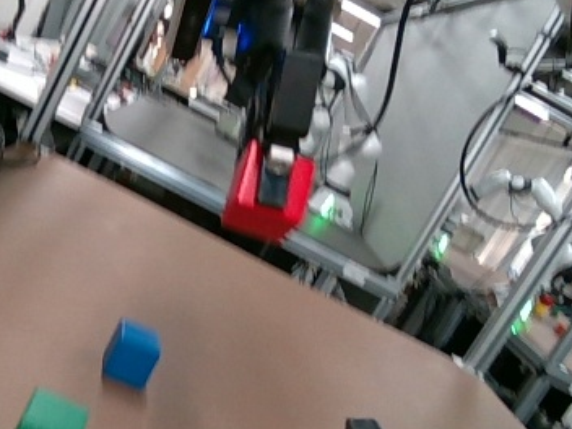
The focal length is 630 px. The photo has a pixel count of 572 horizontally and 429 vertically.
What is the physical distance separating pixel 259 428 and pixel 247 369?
0.455ft

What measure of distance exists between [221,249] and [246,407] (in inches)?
25.12

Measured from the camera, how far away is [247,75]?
1.719 ft

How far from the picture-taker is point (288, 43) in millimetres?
504

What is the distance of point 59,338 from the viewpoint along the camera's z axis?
2.249 feet

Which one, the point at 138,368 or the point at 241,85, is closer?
the point at 241,85

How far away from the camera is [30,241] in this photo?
878 millimetres

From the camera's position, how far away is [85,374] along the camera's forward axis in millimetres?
650

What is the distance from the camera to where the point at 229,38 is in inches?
21.44

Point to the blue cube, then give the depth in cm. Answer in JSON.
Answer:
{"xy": [132, 353], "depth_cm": 66.6}

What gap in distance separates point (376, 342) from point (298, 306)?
0.190 metres

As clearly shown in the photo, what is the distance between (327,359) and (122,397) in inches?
20.01

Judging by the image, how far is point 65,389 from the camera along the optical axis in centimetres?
60.5

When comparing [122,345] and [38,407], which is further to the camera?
[122,345]

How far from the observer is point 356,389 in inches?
40.91

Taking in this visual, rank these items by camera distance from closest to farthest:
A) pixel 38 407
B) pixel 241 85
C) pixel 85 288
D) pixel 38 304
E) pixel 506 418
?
pixel 38 407
pixel 241 85
pixel 38 304
pixel 85 288
pixel 506 418

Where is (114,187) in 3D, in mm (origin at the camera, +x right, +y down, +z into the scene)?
(-394, -62, 1411)

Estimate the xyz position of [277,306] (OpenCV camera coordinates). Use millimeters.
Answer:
(-20, 175, 1218)

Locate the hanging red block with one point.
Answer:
(264, 221)
